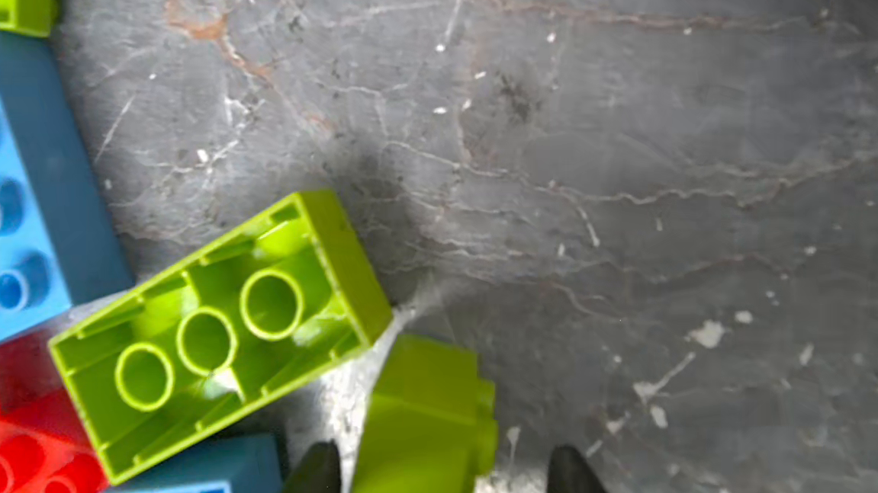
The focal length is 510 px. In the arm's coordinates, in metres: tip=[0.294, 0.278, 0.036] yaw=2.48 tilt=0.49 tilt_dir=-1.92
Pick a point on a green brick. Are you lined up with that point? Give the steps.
Green brick: at (418, 479)
Where the gripper would land: (441, 467)
Gap right in the picture ≈ -0.001 m
Gap up in the picture ≈ 0.008 m, ignoring height (the point only appears below the landing spot because of the viewpoint)
Picture right, in the arm's axes = (cos(yaw), sin(yaw)) = (cos(2.48), sin(2.48)) = (-0.789, 0.614)
Picture up, in the arm's axes = (-sin(yaw), cos(yaw)) = (-0.614, -0.789)
Move = gap right × picture right + gap up × picture up = -0.001 × (-0.789, 0.614) + 0.008 × (-0.614, -0.789) = (-0.004, -0.007) m
New position = tip + move = (0.294, 0.278) + (-0.004, -0.007) = (0.290, 0.271) m
Length of the move = √((-0.004)² + (-0.007)²) = 0.008 m
Lined up (within 0.02 m)? 0.008 < 0.02, so yes
